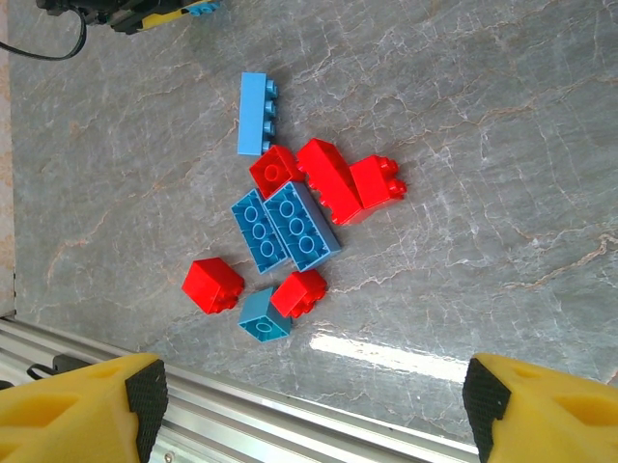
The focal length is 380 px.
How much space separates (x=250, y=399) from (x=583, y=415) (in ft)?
1.062

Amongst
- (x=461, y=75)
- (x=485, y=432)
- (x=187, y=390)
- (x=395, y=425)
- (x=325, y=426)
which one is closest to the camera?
(x=485, y=432)

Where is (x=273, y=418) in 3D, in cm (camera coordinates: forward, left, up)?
(33.7, 3.5, -17.0)

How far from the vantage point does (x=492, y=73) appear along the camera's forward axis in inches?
9.34

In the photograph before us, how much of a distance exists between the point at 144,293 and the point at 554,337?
38.5cm

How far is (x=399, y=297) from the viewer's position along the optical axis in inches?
10.73

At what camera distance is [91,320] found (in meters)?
0.472

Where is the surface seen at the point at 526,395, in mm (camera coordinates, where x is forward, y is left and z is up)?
(68, -39, -31)

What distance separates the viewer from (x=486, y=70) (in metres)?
0.239

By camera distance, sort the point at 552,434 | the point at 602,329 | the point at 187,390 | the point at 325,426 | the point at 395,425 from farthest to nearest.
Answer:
1. the point at 187,390
2. the point at 325,426
3. the point at 395,425
4. the point at 602,329
5. the point at 552,434

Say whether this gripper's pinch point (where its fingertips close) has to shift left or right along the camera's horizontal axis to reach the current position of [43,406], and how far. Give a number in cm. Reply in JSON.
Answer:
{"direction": "left", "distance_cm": 5.0}

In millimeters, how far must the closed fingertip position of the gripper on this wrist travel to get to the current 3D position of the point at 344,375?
221

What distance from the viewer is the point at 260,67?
0.328m

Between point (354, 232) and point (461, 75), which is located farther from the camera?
point (354, 232)

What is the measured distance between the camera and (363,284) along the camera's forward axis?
28.6 centimetres

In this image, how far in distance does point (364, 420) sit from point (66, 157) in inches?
18.87

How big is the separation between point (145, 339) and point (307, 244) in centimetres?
25.0

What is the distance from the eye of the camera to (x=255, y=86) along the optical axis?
0.960ft

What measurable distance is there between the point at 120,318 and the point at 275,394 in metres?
0.226

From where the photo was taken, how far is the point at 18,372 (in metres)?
0.576

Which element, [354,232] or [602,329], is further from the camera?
[354,232]

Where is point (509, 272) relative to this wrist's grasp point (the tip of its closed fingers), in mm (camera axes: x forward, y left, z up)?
(143, -123, 7)

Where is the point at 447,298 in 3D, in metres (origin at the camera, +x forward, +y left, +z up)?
(0.256, -0.091, -0.048)

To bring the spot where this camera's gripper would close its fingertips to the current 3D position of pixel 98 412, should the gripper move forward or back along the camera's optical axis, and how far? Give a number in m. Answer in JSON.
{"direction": "back", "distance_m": 0.028}

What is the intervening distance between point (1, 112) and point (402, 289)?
70.5cm

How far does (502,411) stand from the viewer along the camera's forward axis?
0.076m
